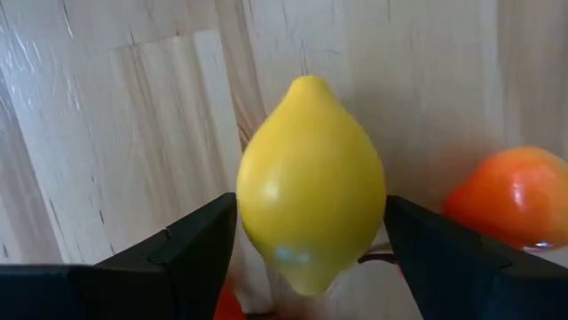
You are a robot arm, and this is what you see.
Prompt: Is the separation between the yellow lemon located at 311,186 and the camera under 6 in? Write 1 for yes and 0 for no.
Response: 1

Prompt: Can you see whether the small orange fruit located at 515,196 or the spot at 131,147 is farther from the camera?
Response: the spot at 131,147

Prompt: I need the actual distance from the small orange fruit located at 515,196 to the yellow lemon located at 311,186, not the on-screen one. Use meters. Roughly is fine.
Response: 0.06 m

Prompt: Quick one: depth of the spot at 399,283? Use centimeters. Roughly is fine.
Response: 12 cm

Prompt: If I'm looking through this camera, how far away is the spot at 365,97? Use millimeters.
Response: 105 mm

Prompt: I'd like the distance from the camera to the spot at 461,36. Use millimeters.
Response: 99 mm

